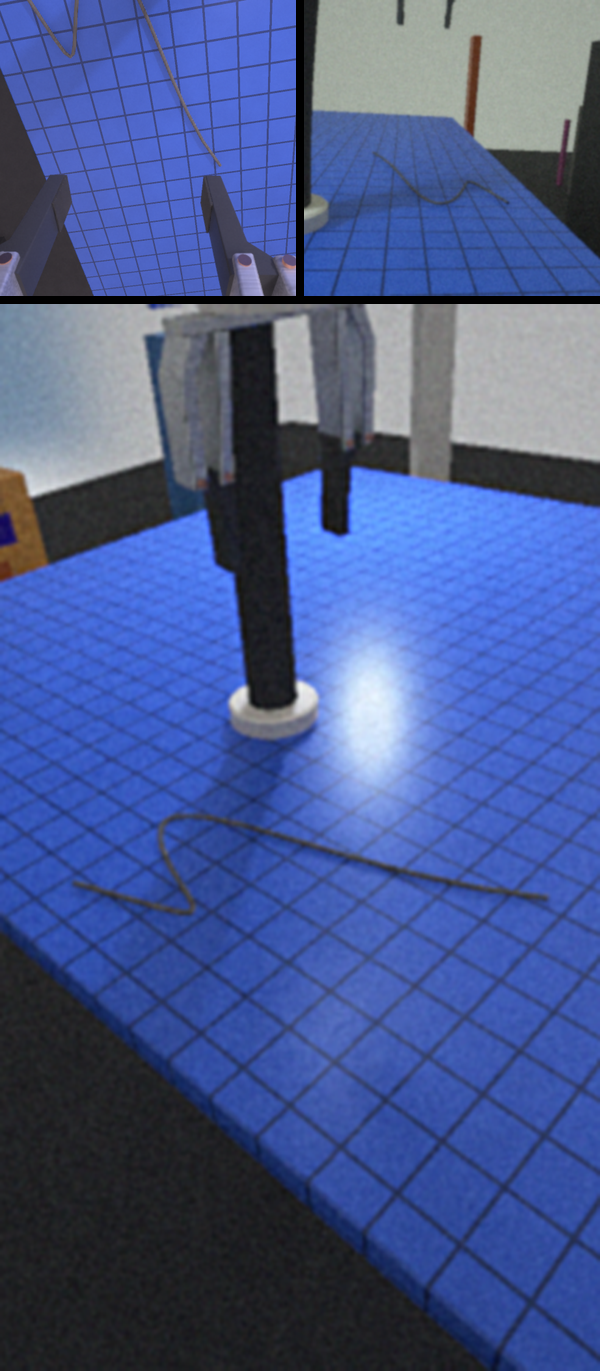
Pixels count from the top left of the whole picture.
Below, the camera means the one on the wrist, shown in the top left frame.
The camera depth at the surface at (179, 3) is thirty-three centimetres.
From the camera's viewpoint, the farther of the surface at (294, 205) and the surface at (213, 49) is the surface at (294, 205).
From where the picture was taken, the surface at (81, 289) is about one hundred ninety-five centimetres away.
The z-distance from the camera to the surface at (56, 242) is one hundred seventy-five centimetres.
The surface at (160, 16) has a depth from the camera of thirty-four centimetres.
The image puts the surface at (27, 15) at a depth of thirty-four centimetres.
